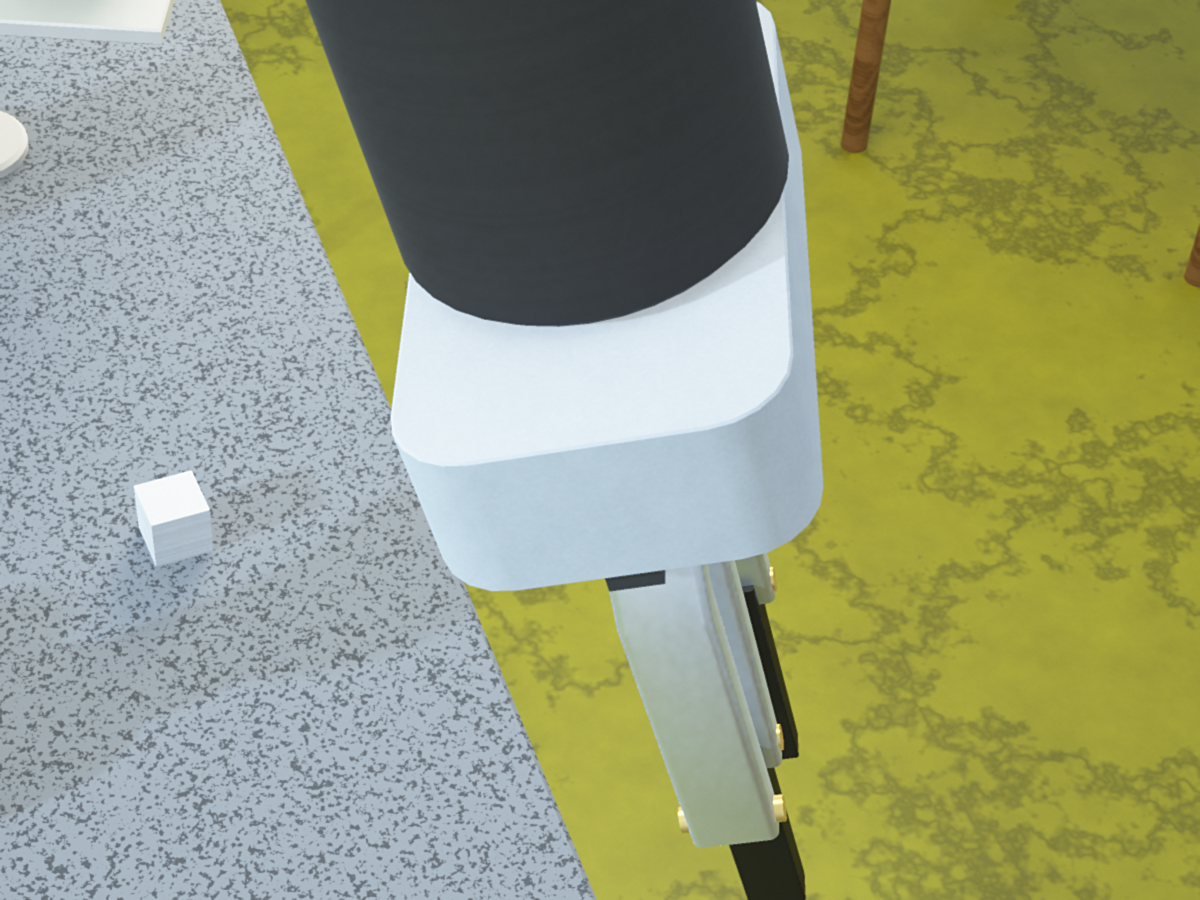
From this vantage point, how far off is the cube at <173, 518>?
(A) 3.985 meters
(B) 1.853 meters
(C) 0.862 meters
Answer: C
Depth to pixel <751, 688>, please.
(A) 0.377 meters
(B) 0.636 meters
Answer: A
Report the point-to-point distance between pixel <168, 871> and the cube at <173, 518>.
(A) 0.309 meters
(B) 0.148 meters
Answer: B
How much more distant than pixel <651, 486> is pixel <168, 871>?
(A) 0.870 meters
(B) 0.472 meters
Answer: B
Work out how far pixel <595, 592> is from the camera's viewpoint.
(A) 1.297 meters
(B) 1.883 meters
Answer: B
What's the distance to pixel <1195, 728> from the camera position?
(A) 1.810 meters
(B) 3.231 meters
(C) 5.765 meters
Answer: A
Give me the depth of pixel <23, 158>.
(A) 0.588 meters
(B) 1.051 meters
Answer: B
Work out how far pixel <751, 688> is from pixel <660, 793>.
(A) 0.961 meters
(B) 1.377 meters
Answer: B
